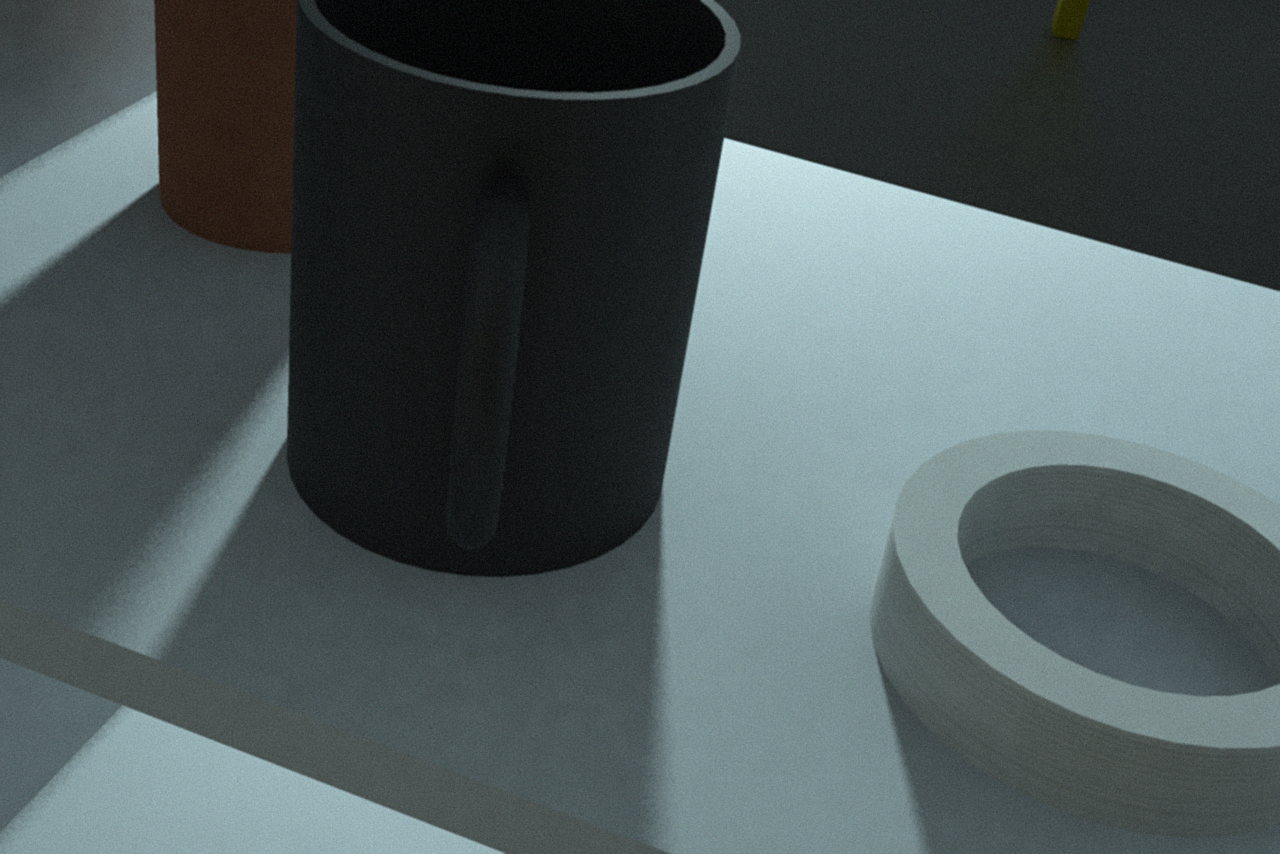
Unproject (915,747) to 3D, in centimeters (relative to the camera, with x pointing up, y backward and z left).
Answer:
(-6.4, -33.1, -5.5)

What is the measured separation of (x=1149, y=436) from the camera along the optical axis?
1.450ft

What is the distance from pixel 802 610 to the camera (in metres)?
0.362

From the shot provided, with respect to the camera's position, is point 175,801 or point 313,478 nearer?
point 313,478

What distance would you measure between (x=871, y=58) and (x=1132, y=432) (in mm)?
2854

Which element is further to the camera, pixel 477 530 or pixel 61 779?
pixel 61 779

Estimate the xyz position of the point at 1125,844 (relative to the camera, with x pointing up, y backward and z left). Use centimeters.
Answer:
(-7.9, -31.7, -9.2)

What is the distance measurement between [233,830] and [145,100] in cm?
25.9

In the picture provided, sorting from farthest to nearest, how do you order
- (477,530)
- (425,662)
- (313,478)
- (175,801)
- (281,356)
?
(175,801), (281,356), (313,478), (425,662), (477,530)

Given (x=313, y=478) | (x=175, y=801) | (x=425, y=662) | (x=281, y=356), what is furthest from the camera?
(x=175, y=801)

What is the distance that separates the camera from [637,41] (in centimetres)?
36.9

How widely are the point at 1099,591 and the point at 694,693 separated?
0.107 metres

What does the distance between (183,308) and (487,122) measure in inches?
6.34

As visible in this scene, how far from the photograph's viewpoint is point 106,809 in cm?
60.0

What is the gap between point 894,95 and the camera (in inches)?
119.96

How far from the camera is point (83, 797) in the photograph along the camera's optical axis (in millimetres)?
603

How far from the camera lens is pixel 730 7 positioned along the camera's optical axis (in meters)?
3.321

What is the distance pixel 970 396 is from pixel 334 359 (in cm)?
18.5

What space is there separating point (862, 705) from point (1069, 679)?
0.142 ft

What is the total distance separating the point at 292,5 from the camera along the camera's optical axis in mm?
421

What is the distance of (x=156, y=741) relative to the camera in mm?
630

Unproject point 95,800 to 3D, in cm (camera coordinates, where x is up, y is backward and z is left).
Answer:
(-13.5, -60.2, 19.7)
